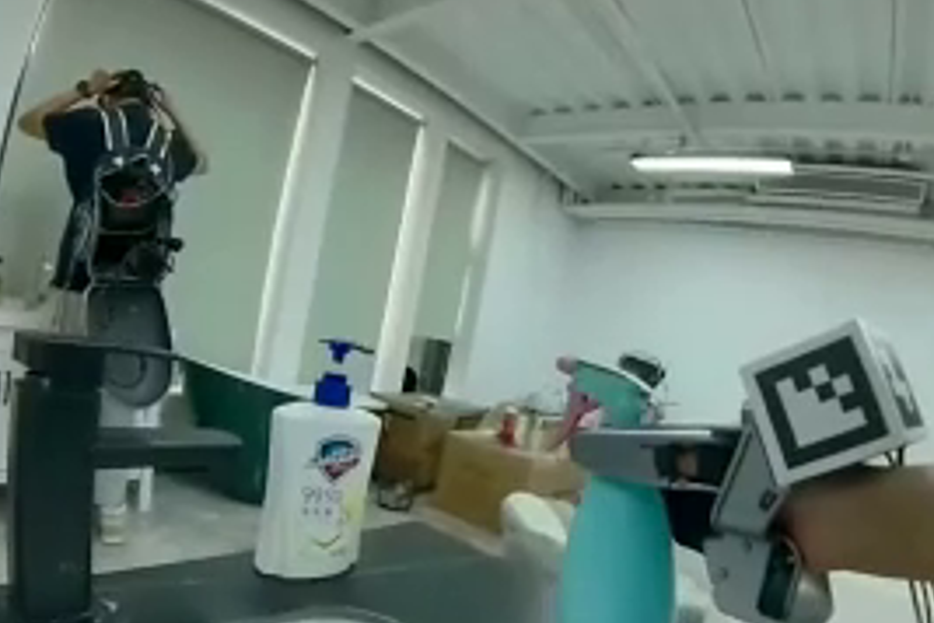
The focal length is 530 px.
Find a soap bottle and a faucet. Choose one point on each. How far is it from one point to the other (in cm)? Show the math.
Soap bottle: at (316, 488), depth ≈ 40.9 cm
Faucet: at (54, 495), depth ≈ 26.5 cm
Offset across the image ≈ 12.9 cm
Depth offset = 40.9 - 26.5 = 14.4 cm
Distance = √(offset across the image² + depth offset²) = √(12.9² + 14.4²) = 19.3 cm
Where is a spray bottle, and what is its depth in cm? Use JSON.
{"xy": [613, 551], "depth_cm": 32.2}
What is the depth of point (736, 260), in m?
4.130
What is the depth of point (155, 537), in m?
2.016
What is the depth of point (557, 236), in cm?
514.4
